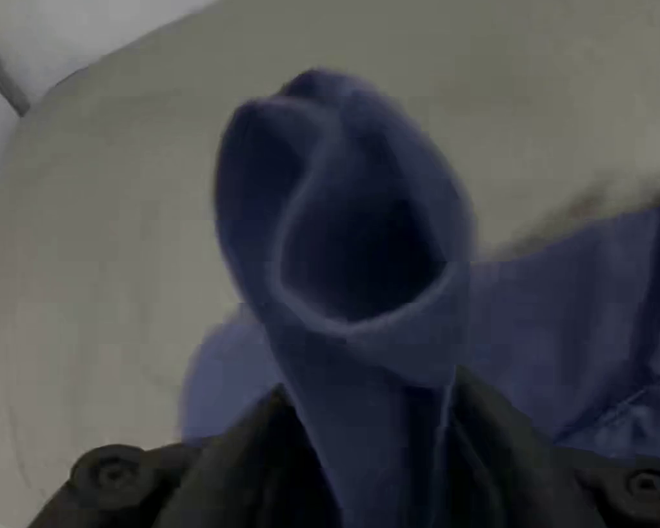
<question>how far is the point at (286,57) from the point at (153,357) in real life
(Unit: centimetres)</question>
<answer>The distance is about 43.9 cm.</answer>
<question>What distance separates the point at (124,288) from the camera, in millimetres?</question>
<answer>Around 339 mm.</answer>
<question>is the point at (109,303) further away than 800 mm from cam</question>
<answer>no</answer>
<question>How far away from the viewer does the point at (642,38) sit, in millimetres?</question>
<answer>I'd estimate 223 mm.</answer>
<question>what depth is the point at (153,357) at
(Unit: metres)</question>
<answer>The point at (153,357) sits about 0.279 m away.</answer>
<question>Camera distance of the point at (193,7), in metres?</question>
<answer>Around 0.872 m.</answer>
